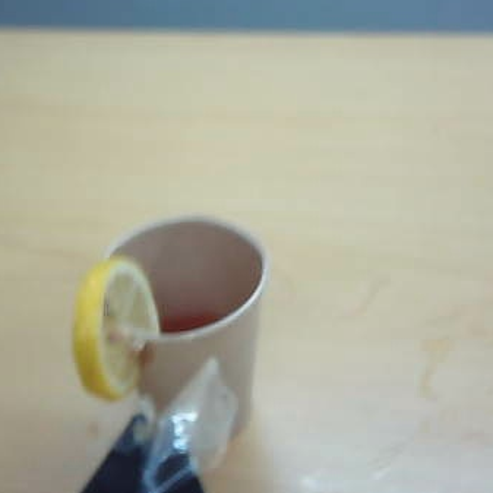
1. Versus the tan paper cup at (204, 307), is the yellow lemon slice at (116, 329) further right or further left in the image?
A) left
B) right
A)
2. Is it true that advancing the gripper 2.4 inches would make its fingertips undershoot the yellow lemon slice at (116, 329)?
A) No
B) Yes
B)
